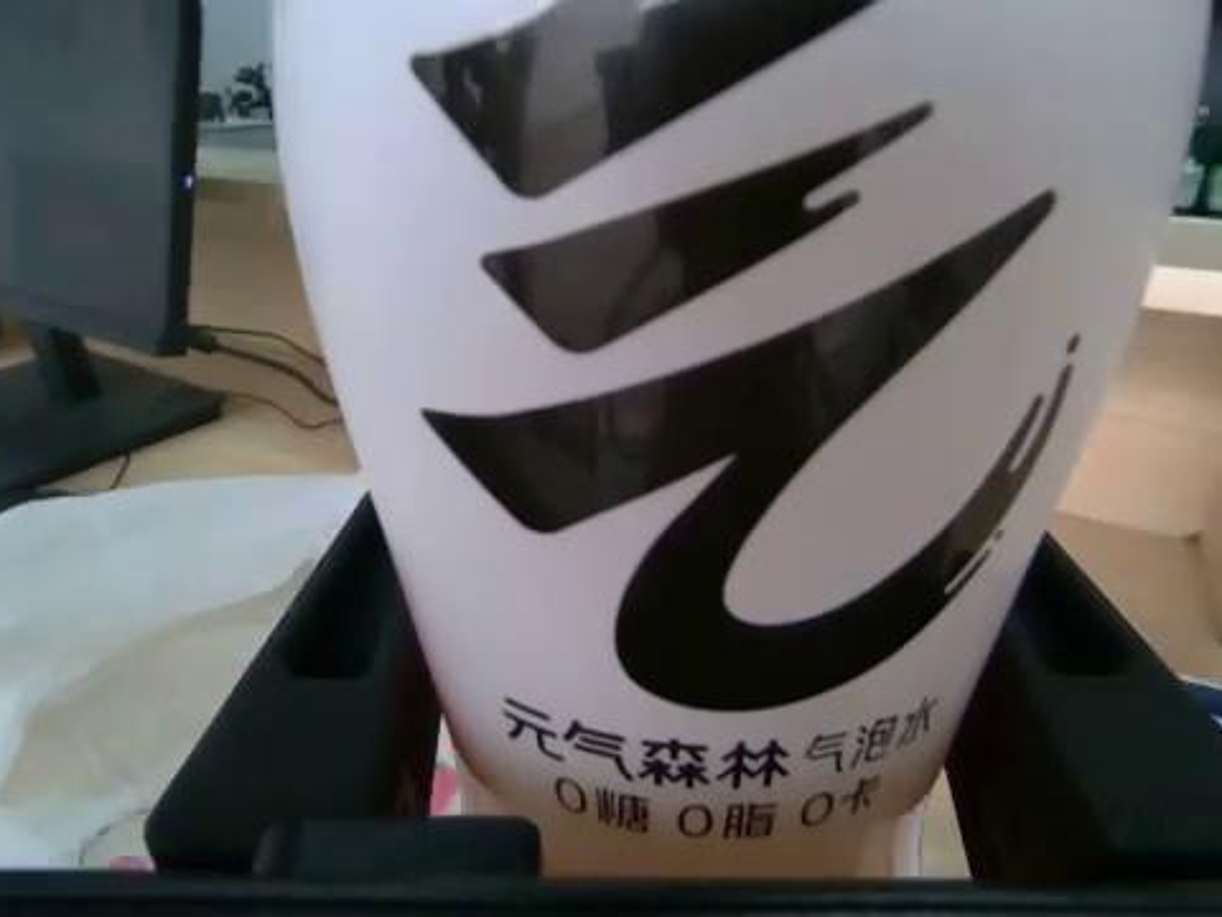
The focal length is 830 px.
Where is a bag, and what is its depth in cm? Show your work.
Pixel: (21, 673)
Opposite edges: (35, 502), (114, 824)
Apparent span = √((114 − 35)² + (824 − 502)²) = 332 px
Physical span ≈ 12.3 cm
Distance from the camera = focal length × physical span / apparent span = 830 × 12.3 / 332 = 30.8 cm
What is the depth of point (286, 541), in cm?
39.8
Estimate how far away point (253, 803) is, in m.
0.068
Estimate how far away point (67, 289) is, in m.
0.484
